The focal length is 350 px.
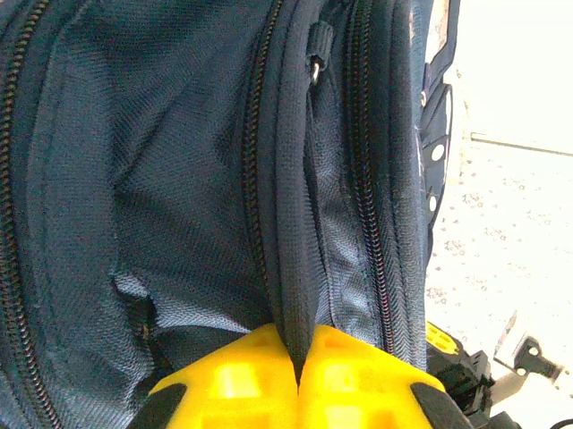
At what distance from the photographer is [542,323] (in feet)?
2.176

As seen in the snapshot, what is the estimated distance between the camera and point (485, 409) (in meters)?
0.278

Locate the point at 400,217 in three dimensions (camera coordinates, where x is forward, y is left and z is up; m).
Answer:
(0.093, -0.029, -0.001)

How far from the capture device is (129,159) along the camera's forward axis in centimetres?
8.3

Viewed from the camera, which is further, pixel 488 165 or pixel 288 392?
pixel 488 165

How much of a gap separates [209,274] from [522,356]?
0.286m

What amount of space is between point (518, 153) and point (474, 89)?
0.744ft

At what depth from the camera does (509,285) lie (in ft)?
2.308

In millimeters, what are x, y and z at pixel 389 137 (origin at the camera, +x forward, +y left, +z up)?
(90, -25, 20)

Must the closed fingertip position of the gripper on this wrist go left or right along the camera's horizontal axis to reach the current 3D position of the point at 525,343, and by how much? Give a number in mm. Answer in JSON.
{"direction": "right", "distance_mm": 181}

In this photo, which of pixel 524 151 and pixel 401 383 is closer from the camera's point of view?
pixel 401 383

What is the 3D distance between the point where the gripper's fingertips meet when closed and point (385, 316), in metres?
0.027

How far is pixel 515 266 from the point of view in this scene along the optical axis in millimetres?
706

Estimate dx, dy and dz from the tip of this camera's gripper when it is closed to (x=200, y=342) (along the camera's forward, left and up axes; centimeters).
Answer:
(0.2, 2.6, 0.0)

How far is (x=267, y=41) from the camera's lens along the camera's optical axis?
80 mm

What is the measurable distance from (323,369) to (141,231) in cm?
5.4

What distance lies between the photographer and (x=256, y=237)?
0.269ft

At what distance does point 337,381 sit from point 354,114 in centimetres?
6.4

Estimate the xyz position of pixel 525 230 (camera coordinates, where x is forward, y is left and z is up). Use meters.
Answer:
(0.710, -0.480, -0.031)

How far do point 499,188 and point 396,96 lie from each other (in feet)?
2.593

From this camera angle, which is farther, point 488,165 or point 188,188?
point 488,165

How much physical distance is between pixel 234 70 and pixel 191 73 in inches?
0.43

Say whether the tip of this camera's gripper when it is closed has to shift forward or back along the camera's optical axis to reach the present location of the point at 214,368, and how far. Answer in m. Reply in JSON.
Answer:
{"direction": "back", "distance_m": 0.025}

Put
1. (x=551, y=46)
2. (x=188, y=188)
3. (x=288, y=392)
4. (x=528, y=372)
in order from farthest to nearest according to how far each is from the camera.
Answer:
(x=551, y=46) → (x=528, y=372) → (x=188, y=188) → (x=288, y=392)

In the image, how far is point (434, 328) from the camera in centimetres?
33.9

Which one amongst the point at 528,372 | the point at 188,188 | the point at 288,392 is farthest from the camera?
the point at 528,372

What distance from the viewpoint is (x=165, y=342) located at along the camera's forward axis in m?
0.094
